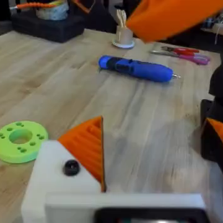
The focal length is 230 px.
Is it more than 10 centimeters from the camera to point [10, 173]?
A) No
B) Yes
B
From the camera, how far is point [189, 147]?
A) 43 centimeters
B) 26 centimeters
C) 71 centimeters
A
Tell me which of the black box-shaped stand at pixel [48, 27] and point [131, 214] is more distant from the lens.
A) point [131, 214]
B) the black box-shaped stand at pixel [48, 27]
B
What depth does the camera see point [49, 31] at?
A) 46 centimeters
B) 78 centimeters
B
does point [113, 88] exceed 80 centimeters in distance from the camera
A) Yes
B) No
B
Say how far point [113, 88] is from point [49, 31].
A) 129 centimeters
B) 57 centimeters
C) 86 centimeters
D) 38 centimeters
D
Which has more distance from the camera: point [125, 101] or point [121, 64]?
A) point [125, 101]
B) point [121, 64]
B
